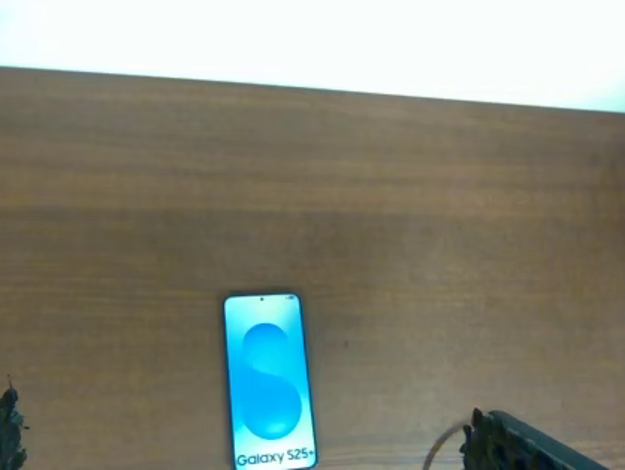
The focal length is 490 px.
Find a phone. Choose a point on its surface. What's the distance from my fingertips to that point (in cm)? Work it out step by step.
Where the fingertips would meet: at (248, 433), depth ≈ 9.5 cm
Phone: at (268, 370), depth ≈ 44.5 cm
Forward = object depth − fingertip depth = 44.5 − 9.5 = 35.0 cm
Right of the fingertips ≈ 1.4 cm
Down from the fingertips ≈ 6.6 cm
Straight-line distance = √(forward² + right² + down²) = √(35.0² + 1.4² + 6.6²) = 35.6 cm
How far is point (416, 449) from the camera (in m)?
0.459
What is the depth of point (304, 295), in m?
0.481
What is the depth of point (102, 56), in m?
0.484
